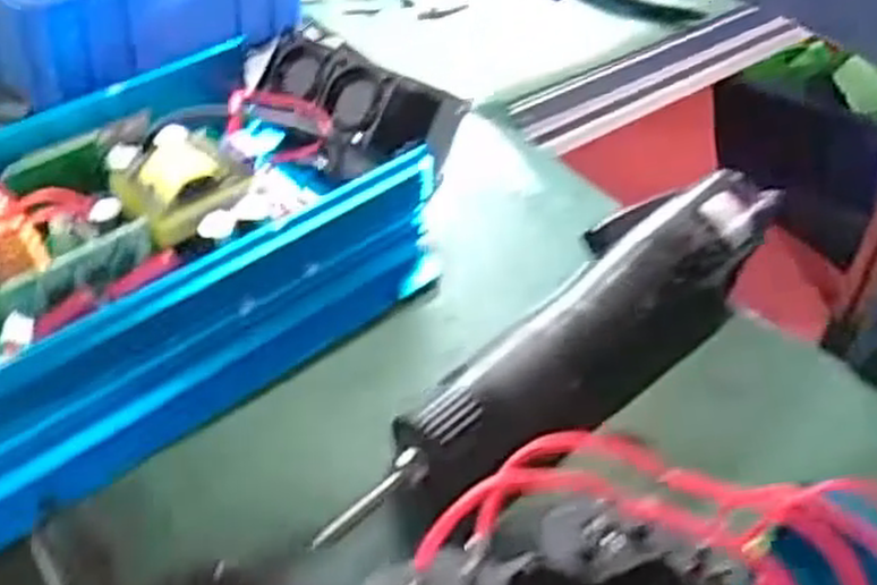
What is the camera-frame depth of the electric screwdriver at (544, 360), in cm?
32.9
